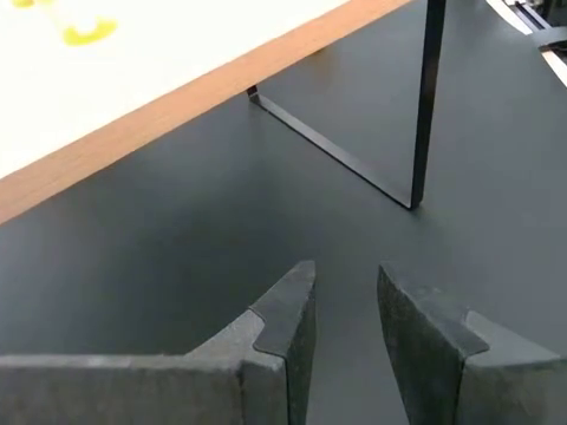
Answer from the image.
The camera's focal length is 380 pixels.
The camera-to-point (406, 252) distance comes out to 23 cm.
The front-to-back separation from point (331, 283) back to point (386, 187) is 4 cm.
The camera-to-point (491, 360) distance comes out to 5 cm.
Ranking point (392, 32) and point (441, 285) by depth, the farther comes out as point (392, 32).
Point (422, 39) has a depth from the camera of 39 cm.
